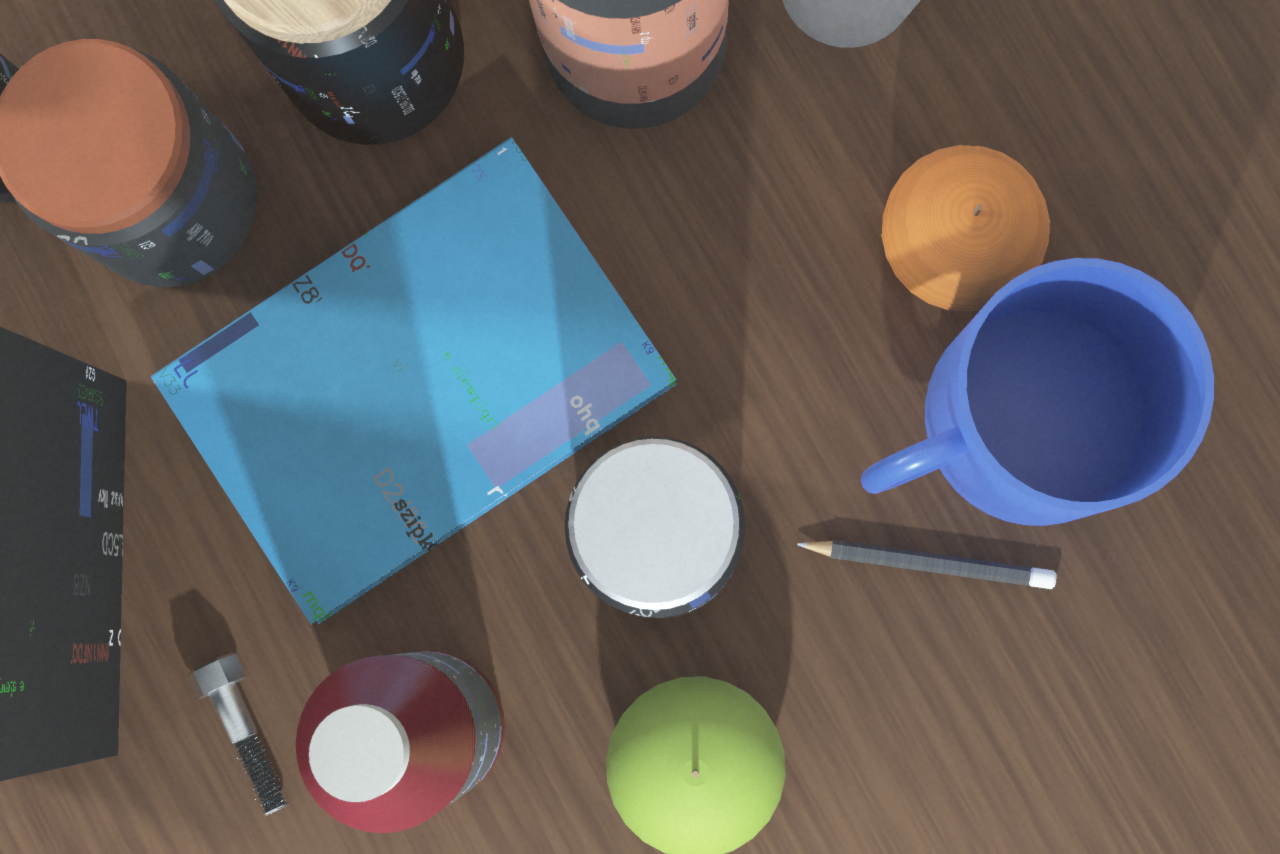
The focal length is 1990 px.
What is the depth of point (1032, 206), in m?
0.761
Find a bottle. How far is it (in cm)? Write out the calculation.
Position in the image: (398, 738)
Opposite edges: (350, 663), (446, 806)
Size in pixels = √((446 - 350)² + (806 - 663)²) = 172 px
Real size ≈ 5.8 cm
Depth = focal length × real size / size in pixels = 1990 × 5.8 / 172 = 67.1 cm
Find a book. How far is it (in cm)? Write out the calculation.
Position in the image: (413, 381)
Opposite edges: (232, 502), (594, 260)
Size in pixels = √((594 - 232)² + (502 - 260)²) = 435 px
Real size ≈ 17.4 cm
Depth = focal length × real size / size in pixels = 1990 × 17.4 / 435 = 79.6 cm
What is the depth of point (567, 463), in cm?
80.9
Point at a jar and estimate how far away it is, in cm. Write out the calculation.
Position in the image: (125, 163)
Opposite edges: (54, 234), (194, 94)
Size in pixels = √((194 - 54)² + (234 - 94)²) = 198 px
Real size ≈ 7.2 cm
Depth = focal length × real size / size in pixels = 1990 × 7.2 / 198 = 72.4 cm
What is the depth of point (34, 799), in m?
0.802
